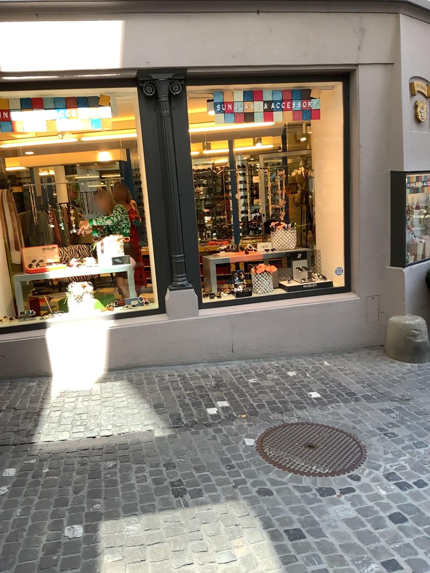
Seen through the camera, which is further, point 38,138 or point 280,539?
point 38,138

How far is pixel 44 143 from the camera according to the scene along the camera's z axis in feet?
14.5

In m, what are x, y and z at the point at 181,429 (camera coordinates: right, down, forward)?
(-0.25, 1.06, 3.51)

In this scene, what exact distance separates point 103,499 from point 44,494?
0.35m

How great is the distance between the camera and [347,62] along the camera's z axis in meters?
4.61

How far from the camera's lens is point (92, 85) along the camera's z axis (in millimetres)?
4277

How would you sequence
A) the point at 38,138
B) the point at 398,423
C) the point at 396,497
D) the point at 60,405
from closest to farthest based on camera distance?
1. the point at 396,497
2. the point at 398,423
3. the point at 60,405
4. the point at 38,138

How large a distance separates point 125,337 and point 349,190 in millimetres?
2708

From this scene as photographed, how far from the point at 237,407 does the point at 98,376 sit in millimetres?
1469

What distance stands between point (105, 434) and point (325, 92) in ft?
12.8

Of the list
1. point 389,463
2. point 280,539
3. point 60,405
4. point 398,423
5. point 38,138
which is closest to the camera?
point 280,539

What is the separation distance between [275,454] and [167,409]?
1.08 m

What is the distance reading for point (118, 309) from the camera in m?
4.85

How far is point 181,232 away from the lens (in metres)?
4.73

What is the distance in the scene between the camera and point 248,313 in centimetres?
487

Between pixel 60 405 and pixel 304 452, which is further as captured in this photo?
pixel 60 405

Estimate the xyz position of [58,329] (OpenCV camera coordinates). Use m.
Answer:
(-1.49, 0.42, 4.53)

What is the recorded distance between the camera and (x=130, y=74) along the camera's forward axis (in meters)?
4.20

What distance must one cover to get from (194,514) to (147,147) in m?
3.23

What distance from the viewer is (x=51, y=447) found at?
10.8ft

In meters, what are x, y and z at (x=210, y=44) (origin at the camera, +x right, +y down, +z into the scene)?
(-0.05, -2.15, 4.29)

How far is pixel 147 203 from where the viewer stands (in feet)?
15.1

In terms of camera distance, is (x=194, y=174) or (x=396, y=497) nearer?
(x=396, y=497)
